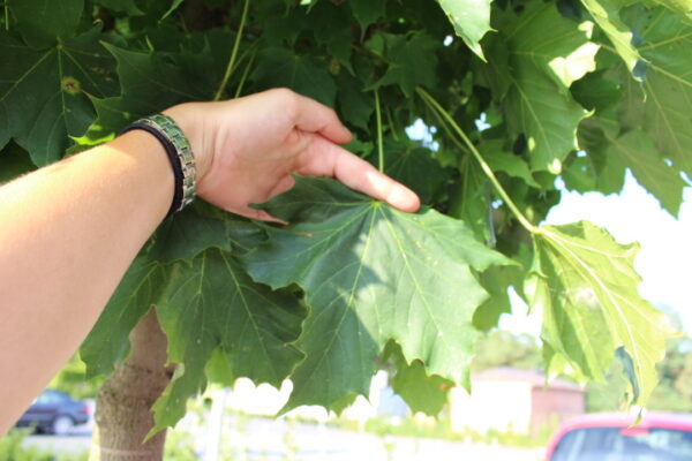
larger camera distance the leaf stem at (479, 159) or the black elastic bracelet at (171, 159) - The leaf stem.
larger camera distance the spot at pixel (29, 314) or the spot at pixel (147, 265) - The spot at pixel (147, 265).
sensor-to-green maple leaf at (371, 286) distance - 0.716 m.
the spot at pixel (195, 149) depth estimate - 0.711 m.
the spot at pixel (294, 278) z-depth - 0.709 m.
